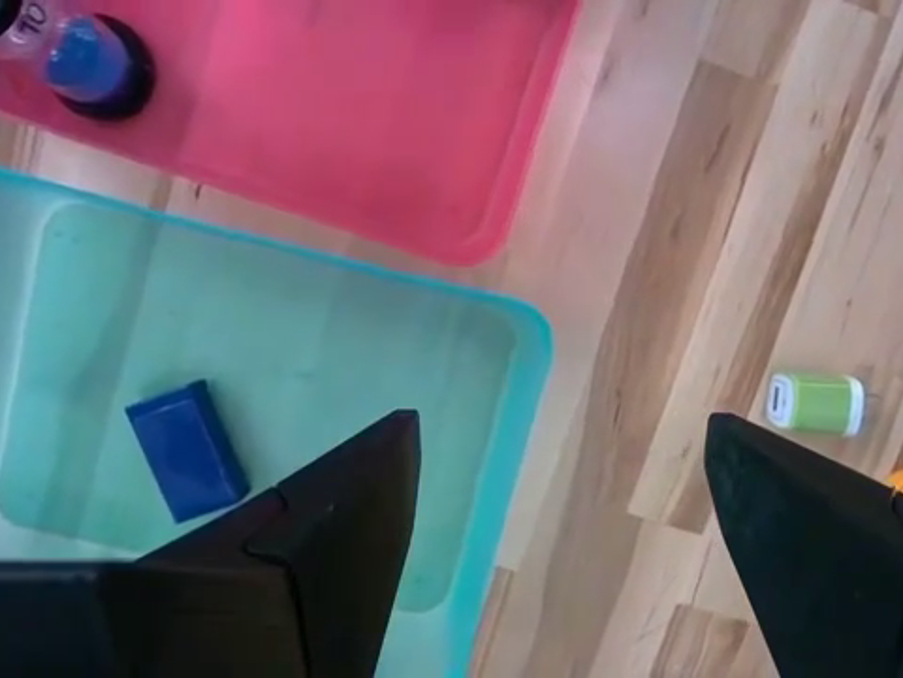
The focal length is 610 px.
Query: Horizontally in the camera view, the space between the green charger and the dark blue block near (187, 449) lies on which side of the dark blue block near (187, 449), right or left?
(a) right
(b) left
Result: (a)
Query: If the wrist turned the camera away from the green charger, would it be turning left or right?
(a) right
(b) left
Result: (b)
